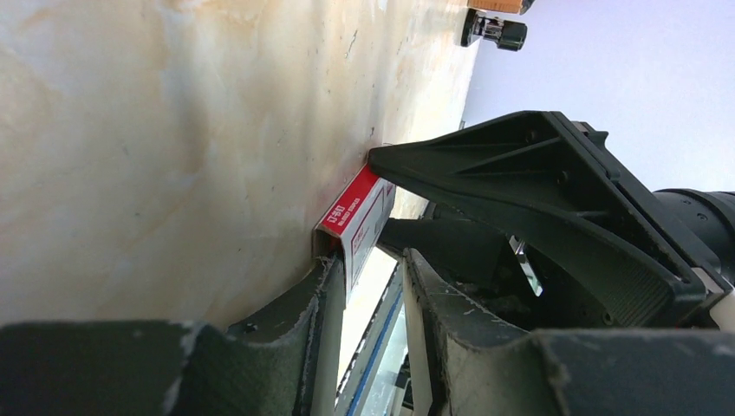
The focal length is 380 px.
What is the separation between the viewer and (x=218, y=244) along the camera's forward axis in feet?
0.267

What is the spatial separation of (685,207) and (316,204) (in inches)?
5.80

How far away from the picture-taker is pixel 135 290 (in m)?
0.062

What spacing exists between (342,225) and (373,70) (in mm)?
63

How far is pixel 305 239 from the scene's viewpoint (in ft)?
0.422

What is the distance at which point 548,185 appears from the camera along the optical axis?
5.93 inches

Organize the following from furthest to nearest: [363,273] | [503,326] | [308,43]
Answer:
[363,273] → [308,43] → [503,326]

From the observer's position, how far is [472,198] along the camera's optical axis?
0.142m

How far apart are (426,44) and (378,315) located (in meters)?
0.231

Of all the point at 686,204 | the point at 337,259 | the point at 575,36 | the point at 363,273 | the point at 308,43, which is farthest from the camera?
the point at 575,36

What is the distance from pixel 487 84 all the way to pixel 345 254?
2.261ft

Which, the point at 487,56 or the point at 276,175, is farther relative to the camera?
the point at 487,56

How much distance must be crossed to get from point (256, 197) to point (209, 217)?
16 millimetres

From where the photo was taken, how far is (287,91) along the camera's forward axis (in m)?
0.091

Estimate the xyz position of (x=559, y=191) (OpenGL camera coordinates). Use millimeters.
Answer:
(74, 7, -148)

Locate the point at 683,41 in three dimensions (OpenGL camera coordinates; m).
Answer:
(0.506, 0.272, -0.604)

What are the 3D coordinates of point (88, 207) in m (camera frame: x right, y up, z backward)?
(-0.039, 0.000, -0.051)

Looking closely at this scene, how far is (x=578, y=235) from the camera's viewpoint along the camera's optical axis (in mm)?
120

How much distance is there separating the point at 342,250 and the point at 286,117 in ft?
0.196

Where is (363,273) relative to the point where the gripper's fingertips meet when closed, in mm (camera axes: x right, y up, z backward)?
(-6, -22, -89)

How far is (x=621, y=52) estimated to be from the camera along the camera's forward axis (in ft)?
2.093

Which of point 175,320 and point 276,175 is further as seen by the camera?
point 276,175

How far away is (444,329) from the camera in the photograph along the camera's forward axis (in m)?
0.072

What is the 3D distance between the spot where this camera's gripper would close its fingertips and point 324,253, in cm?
2.0

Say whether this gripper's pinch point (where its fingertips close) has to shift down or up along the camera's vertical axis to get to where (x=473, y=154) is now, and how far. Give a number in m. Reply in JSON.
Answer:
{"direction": "up", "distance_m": 0.043}

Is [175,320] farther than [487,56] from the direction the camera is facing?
No

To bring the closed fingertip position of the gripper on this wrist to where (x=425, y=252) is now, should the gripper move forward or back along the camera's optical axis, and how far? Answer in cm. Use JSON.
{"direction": "forward", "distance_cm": 3.8}
